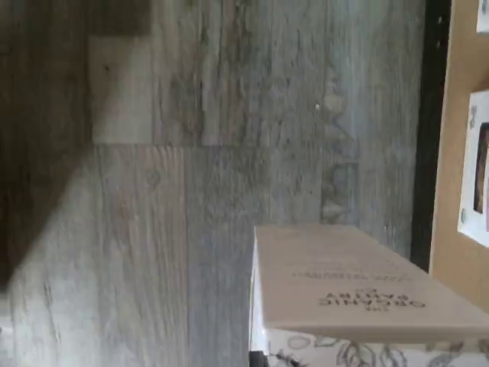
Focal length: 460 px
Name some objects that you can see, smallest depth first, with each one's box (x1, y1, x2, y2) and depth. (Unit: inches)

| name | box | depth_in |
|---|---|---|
| white box | [458, 91, 489, 247] | 14.9 |
| brown wooden shelf | [430, 0, 489, 311] | 16.5 |

